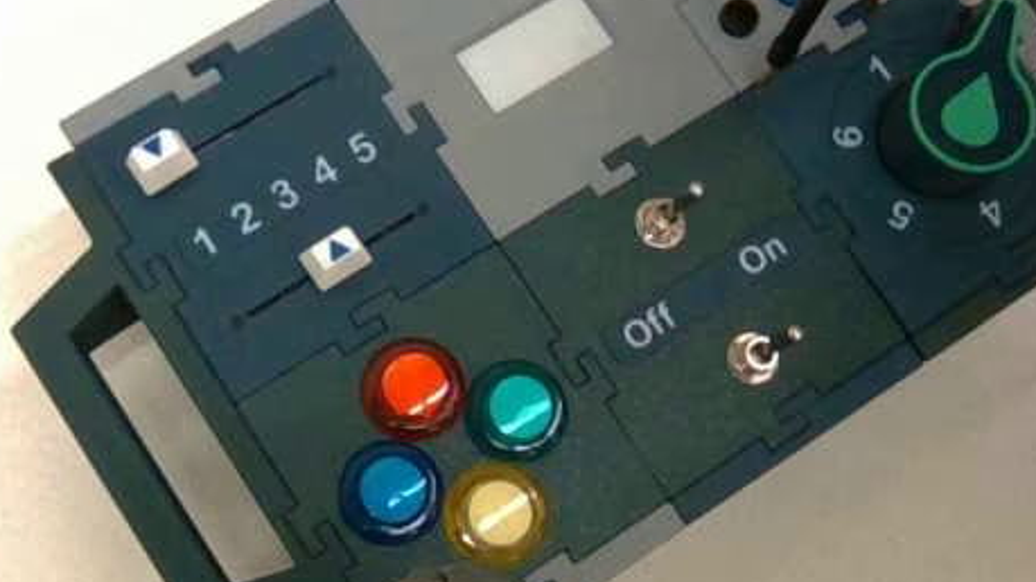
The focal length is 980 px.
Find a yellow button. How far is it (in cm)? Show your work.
Position in the image: (497, 517)
Opposite edges: (443, 515), (547, 515)
Span in the image = 547 - 443 = 104 px
Real span: about 3.2 cm
Distance from the camera = focal length * real span / span in the image = 980 * 3.2 / 104 = 30.2 cm
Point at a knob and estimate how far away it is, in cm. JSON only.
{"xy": [971, 107], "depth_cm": 30.9}
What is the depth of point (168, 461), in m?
0.38
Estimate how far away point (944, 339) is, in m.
0.32
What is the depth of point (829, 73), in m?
0.33
